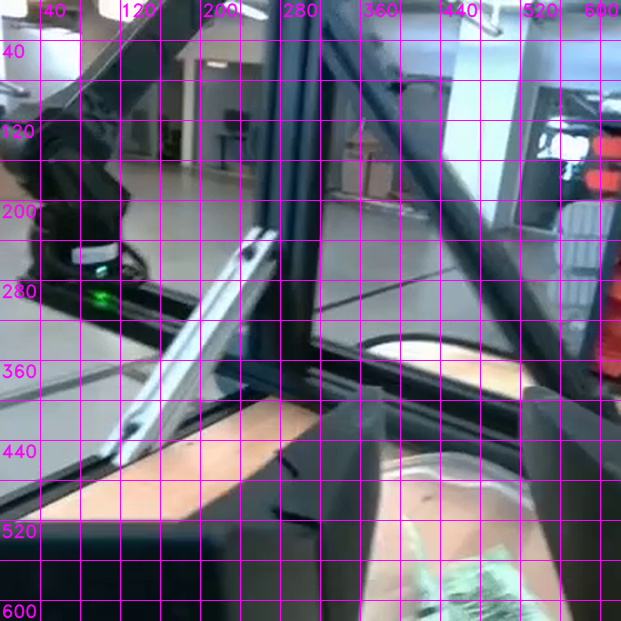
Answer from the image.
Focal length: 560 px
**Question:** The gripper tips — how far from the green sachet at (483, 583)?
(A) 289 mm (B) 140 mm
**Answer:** (B)

